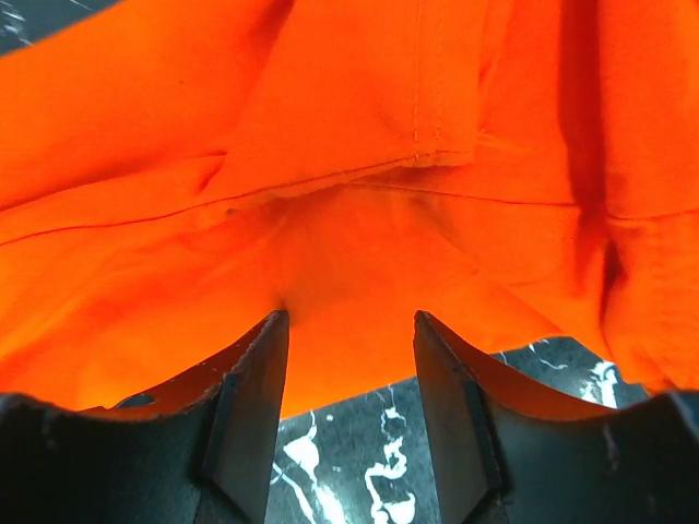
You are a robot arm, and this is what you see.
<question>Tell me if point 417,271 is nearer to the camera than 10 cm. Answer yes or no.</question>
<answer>no</answer>
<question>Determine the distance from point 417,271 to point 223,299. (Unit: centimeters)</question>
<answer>7</answer>
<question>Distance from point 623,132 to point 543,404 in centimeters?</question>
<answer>11</answer>
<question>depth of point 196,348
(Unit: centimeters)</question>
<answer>16</answer>
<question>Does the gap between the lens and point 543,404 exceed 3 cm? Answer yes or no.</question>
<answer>yes</answer>
